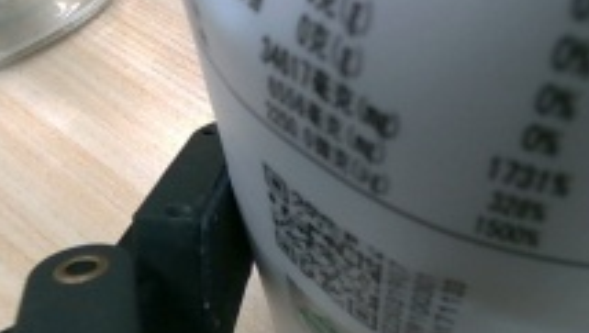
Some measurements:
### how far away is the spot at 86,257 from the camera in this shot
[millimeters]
Looks like 74 mm.

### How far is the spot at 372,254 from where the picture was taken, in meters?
Roughly 0.060 m.

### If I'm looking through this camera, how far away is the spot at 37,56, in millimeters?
I'd estimate 188 mm.

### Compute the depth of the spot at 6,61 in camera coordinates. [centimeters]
18.4 cm.

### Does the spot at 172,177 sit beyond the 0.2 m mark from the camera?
No.

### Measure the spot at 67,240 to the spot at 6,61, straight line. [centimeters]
approx 6.9 cm

